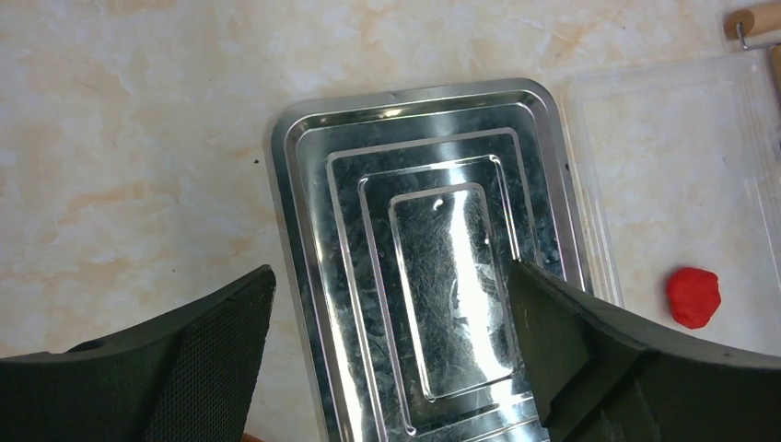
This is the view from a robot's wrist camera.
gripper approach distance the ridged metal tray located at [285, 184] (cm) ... 14
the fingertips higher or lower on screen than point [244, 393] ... higher
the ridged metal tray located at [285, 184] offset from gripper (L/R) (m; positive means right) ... -0.09
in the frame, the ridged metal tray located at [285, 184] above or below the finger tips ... above
